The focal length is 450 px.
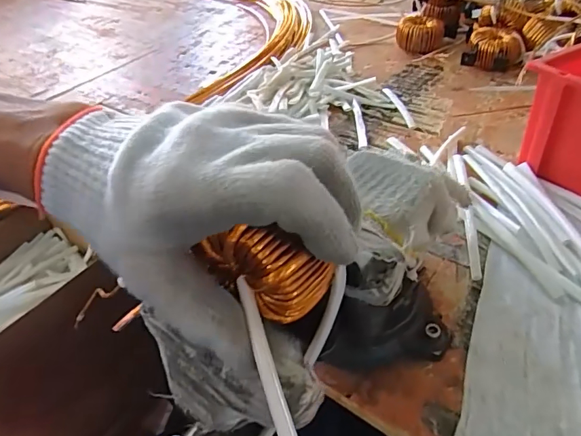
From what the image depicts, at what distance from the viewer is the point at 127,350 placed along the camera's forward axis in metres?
0.827

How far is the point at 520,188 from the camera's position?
44.1 centimetres

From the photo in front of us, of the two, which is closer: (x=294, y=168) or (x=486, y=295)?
(x=294, y=168)

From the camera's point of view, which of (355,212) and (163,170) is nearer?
(163,170)

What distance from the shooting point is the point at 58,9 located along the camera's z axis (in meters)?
1.182

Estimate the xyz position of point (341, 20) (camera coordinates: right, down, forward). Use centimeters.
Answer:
(10.1, -38.9, 86.5)

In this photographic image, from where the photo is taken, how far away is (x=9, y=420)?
784 millimetres

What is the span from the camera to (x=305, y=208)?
17.7 centimetres

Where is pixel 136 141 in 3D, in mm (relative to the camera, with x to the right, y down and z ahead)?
(-71, -35, 206)

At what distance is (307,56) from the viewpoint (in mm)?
729

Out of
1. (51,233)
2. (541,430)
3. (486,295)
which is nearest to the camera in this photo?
(541,430)

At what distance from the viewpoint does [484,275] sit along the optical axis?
37.6cm

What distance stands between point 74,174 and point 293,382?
14.3 cm

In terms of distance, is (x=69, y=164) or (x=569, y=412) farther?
(x=569, y=412)

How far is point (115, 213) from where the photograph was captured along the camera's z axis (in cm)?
20.4

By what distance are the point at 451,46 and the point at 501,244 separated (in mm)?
452

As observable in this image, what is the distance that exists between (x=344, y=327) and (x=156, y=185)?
18.4cm

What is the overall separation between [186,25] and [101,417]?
811 millimetres

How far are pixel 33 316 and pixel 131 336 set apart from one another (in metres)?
0.167

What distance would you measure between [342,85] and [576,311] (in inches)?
16.36

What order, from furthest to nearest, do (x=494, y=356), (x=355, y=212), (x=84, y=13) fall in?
1. (x=84, y=13)
2. (x=494, y=356)
3. (x=355, y=212)

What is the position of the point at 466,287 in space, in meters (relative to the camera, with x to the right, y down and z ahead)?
(0.147, 0.058, 0.371)

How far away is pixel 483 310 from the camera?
0.353 m
